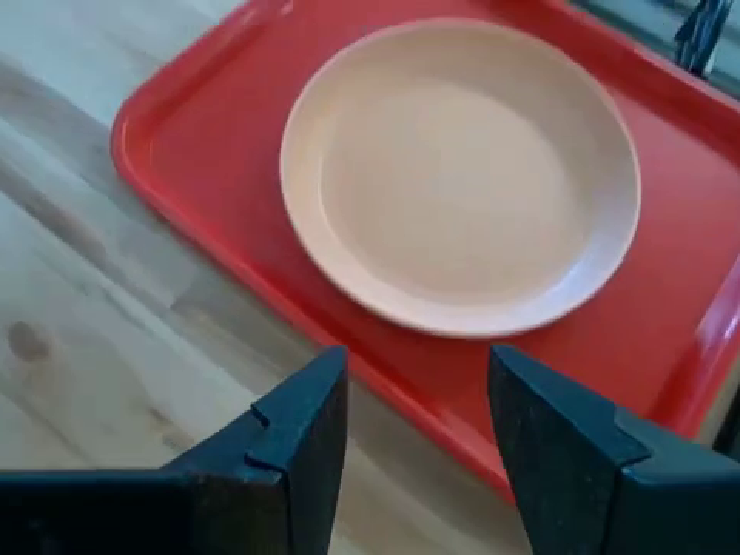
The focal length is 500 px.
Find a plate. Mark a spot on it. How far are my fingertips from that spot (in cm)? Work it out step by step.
Where the fingertips would meet: at (424, 363), depth ≈ 10.9 cm
Plate: at (460, 191), depth ≈ 37.6 cm
Ahead = object depth − fingertip depth = 37.6 − 10.9 = 26.7 cm
Right of the fingertips ≈ 5.2 cm
Down from the fingertips ≈ -8.4 cm
Distance = √(ahead² + right² + down²) = √(26.7² + 5.2² + (-8.4)²) = 28.5 cm
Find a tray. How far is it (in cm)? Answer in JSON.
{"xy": [199, 130], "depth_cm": 39.1}
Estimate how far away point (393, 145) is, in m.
0.39
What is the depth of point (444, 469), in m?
0.31
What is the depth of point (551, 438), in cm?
7.6
